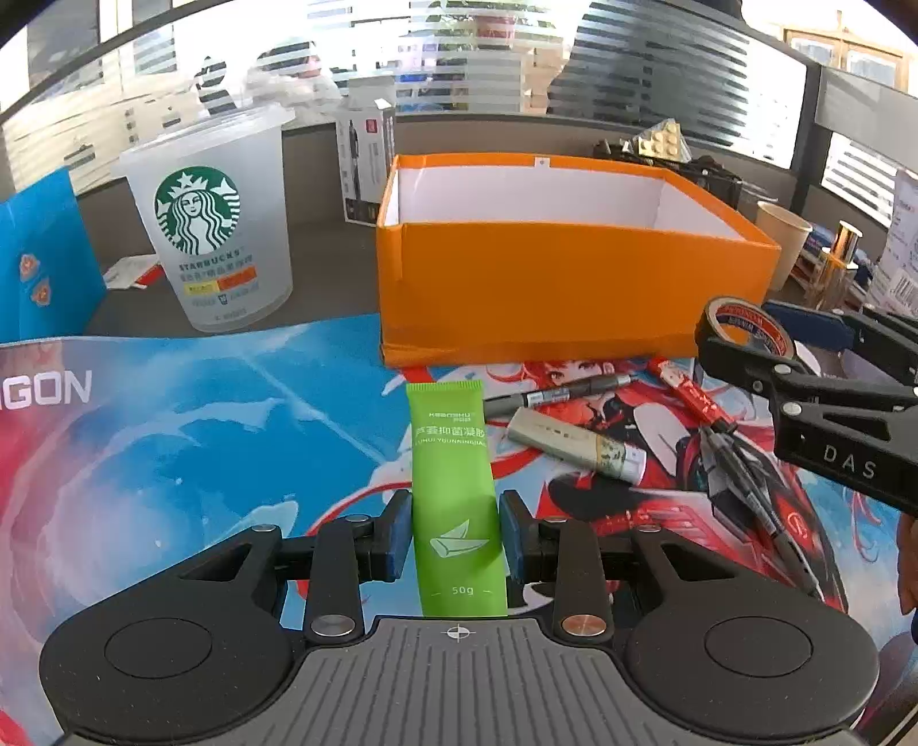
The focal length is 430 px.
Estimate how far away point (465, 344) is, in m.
0.277
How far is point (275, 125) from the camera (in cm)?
24.4
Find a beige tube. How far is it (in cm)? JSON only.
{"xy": [574, 445], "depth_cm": 23.0}
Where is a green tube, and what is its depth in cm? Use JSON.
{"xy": [453, 488], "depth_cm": 14.6}
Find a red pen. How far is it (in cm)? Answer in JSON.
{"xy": [691, 399], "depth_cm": 25.7}
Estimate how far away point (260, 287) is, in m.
0.324
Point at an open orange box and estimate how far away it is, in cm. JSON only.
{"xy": [574, 287], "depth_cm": 24.9}
